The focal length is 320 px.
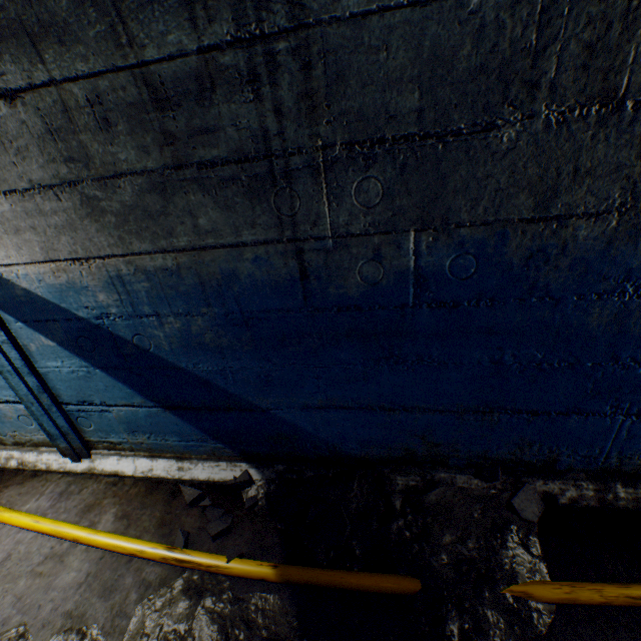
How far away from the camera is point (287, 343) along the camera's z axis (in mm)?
1645

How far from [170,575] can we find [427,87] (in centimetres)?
254

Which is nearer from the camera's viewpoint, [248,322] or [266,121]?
[266,121]

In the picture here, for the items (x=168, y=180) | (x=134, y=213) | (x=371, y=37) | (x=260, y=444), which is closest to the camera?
(x=371, y=37)

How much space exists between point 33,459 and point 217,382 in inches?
75.0

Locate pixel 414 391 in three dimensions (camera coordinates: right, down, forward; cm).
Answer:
(49, 37, 167)

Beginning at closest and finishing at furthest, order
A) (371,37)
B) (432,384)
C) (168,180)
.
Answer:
(371,37), (168,180), (432,384)

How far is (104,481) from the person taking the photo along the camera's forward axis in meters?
2.34

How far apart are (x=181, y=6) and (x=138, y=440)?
2369 mm

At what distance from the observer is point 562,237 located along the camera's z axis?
47.6 inches

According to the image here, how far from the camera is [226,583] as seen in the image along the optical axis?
167cm

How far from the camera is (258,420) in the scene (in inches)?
77.3

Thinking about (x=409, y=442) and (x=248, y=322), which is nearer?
(x=248, y=322)

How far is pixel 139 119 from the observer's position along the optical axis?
4.02 ft

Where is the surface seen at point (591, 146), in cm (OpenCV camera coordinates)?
(90, -58, 106)

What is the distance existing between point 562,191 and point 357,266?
2.55 feet

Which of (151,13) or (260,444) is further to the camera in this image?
(260,444)

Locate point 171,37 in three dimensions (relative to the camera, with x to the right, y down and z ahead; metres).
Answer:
(-0.50, -0.94, 1.07)

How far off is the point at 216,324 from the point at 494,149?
4.59 feet

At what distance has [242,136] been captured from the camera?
47.5 inches

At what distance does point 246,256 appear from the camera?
56.9 inches

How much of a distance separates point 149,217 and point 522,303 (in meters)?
1.66

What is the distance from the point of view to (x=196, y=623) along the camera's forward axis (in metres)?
1.48
